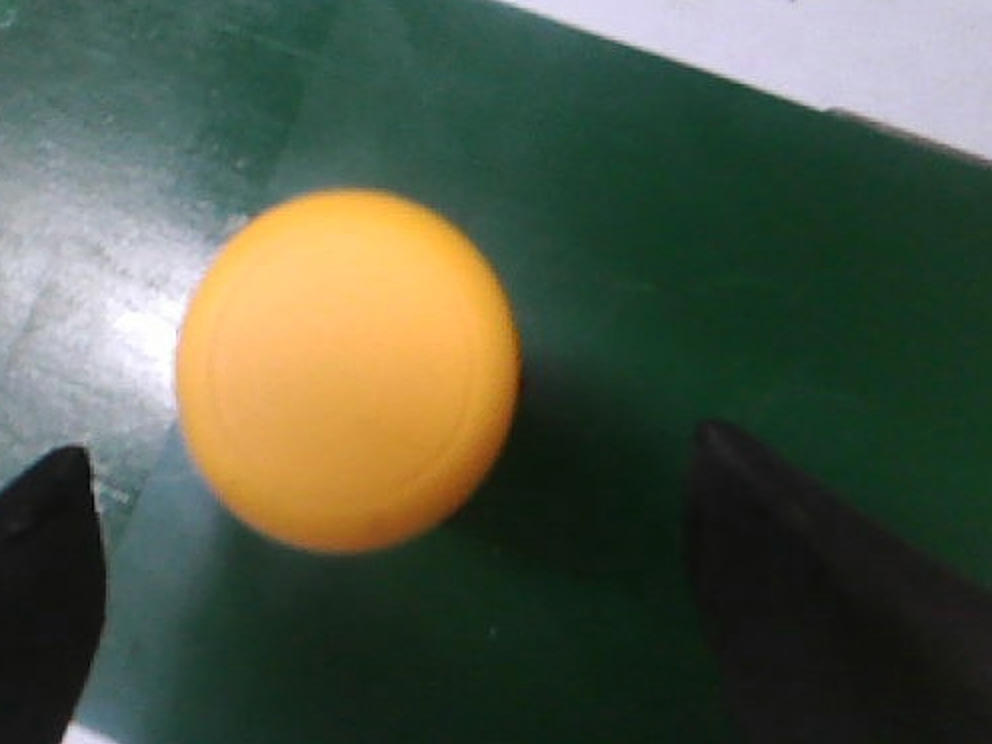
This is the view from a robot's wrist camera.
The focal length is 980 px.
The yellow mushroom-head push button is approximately 4 centimetres in width.
